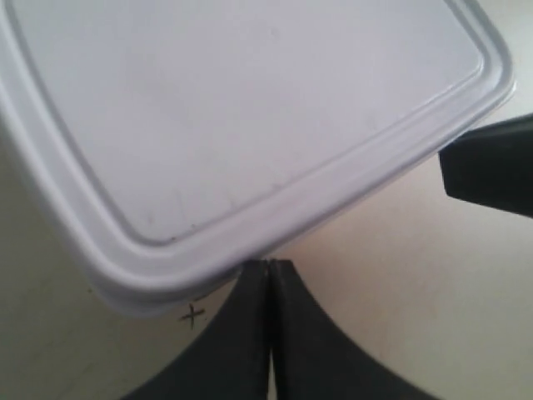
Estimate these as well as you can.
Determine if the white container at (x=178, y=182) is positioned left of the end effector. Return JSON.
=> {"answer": true}
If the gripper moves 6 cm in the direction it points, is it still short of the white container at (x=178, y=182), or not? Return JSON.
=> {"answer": false}
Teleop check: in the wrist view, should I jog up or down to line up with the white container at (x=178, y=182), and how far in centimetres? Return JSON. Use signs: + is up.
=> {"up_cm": 2.5}
